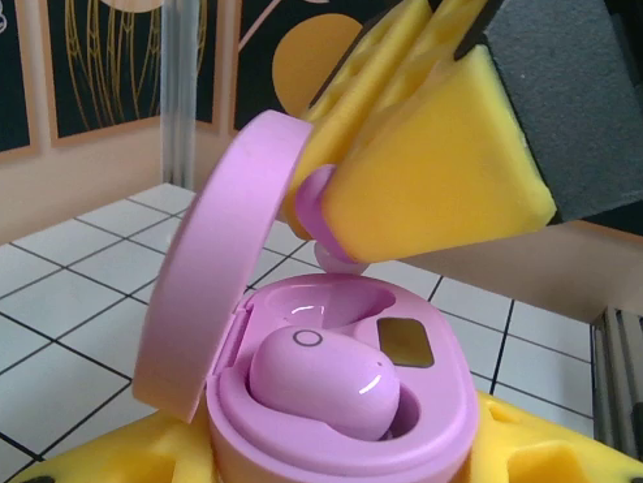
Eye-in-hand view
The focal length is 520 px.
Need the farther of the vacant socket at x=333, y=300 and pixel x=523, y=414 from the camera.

The vacant socket at x=333, y=300

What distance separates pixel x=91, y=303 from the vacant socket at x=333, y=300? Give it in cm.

53.0 cm

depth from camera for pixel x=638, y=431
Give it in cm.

49.1 cm

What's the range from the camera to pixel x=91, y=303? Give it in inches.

22.1 in

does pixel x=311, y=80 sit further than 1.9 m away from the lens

No

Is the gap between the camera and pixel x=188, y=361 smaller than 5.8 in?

Yes

